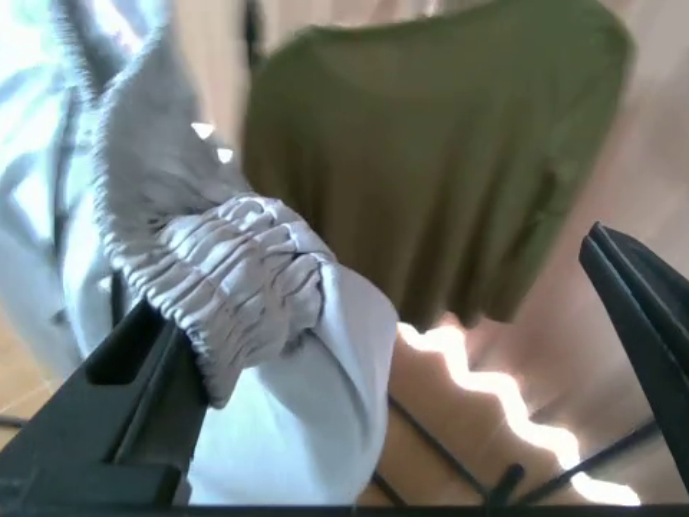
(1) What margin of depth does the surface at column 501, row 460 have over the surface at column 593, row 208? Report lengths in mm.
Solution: ~332 mm.
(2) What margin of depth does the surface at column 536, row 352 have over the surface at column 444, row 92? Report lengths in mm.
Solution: ~483 mm.
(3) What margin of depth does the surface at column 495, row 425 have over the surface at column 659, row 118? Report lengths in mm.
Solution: ~507 mm.
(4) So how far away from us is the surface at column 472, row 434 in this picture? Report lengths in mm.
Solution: ~1067 mm.
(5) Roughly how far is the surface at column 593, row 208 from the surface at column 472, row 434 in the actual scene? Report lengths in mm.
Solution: ~612 mm.
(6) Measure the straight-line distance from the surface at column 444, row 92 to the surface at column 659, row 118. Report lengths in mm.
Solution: ~308 mm.
